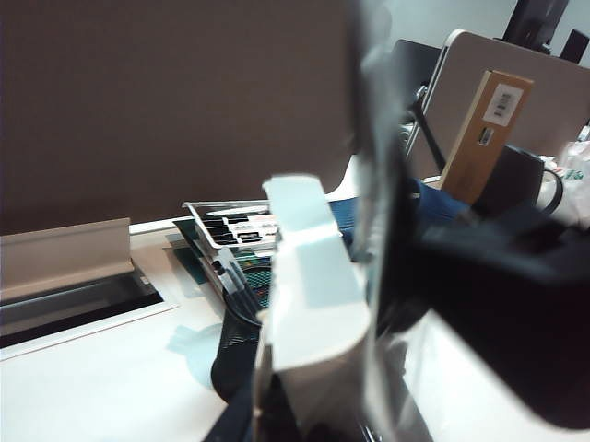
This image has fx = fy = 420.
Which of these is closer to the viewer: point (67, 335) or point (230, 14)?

point (67, 335)

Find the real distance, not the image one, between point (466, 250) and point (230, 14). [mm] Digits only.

441

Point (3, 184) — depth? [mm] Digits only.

421

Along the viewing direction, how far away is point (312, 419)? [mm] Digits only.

79

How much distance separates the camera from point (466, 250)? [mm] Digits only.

145

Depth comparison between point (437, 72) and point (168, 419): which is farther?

point (437, 72)

